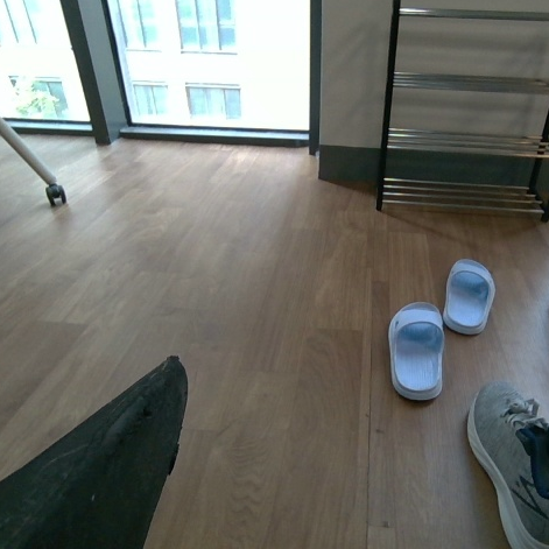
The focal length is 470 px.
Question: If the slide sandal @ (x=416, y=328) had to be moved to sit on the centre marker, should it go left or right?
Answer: left

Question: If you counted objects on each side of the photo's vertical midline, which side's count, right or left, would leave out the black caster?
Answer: right

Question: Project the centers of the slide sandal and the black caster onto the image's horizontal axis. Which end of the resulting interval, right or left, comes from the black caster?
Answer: left

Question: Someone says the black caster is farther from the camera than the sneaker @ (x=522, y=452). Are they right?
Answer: yes

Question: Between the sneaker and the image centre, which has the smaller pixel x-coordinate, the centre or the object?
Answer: the centre

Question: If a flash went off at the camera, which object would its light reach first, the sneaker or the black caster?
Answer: the sneaker

